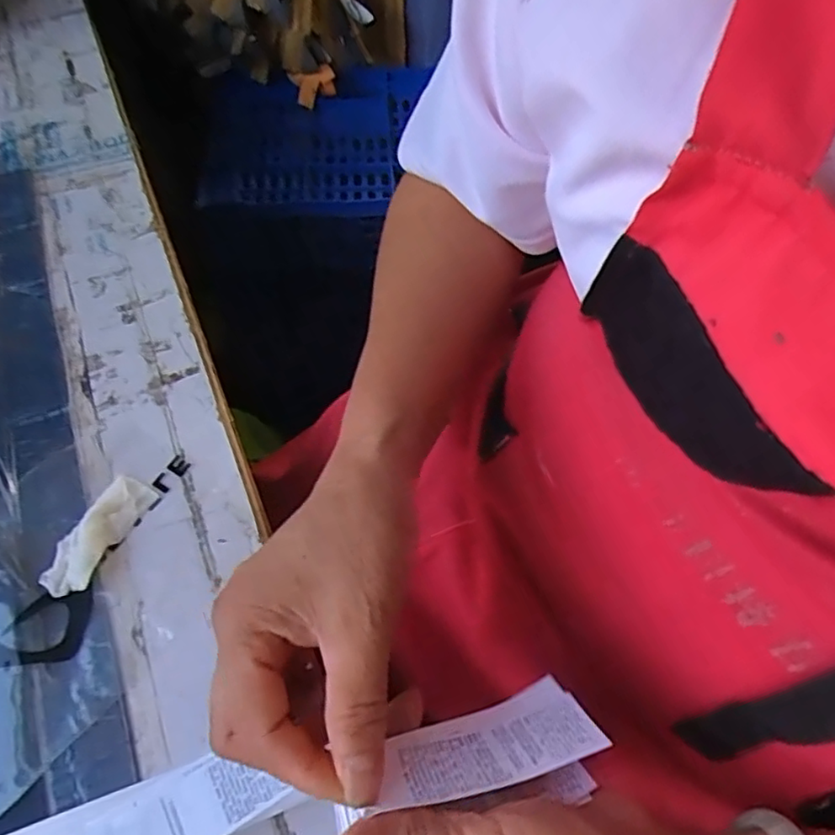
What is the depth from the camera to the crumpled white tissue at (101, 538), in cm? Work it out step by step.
Edges: (141, 482), (48, 594)
Real size parallel to the image plane ≈ 8.4 cm
Size in the image = sqrt((141 - 48)^2 + (594 - 482)^2) = 146 px
Focal length ≈ 620 px
Distance from the camera = focal length * real size / size in the image = 620 * 8.4 / 146 = 35.7 cm
